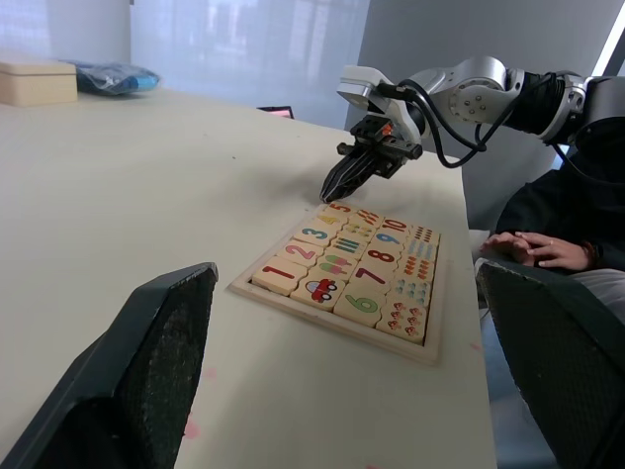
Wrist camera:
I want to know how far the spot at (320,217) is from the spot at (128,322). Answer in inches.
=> 12.0 inches.
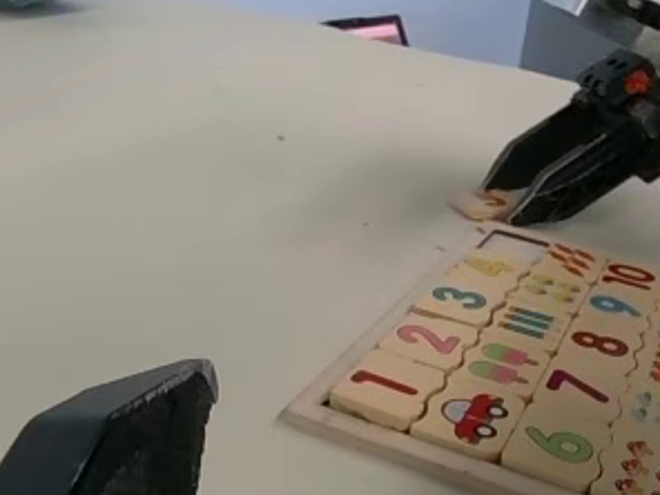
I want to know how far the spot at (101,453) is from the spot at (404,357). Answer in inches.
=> 9.2 inches.
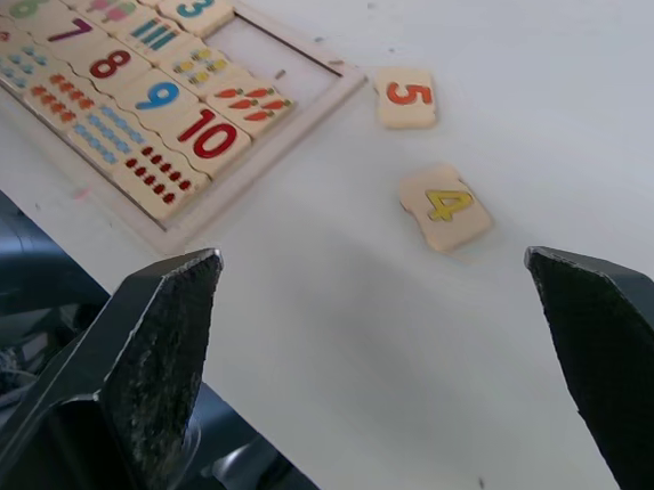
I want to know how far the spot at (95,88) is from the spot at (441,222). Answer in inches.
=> 7.0 inches.
